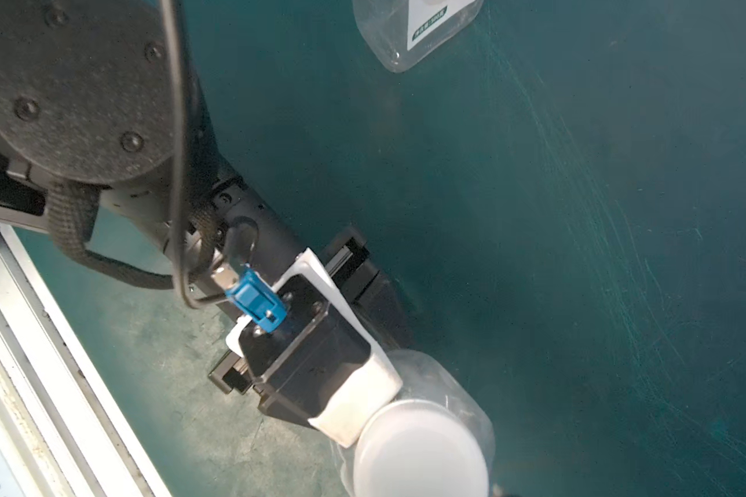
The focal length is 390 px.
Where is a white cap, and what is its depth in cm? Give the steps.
Pixel: (420, 467)
Edge pixels: (353, 479), (488, 479)
Apparent size = 488 - 353 = 135 px
Physical size ≈ 4.1 cm
Distance from the camera = focal length * physical size / apparent size = 390 * 4.1 / 135 = 11.8 cm
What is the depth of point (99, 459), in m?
0.289
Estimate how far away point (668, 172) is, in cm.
28.4
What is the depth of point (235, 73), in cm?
31.0
